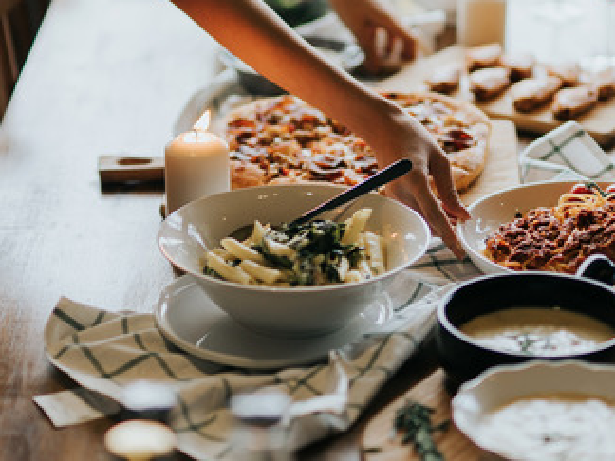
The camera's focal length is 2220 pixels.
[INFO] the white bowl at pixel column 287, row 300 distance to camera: 1943 millimetres.
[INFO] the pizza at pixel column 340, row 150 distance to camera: 2364 millimetres.
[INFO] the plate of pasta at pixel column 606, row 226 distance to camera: 2082 millimetres.
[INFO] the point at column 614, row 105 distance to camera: 2568 millimetres.
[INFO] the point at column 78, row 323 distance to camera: 2017 millimetres.
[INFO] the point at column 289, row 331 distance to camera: 1981 millimetres.
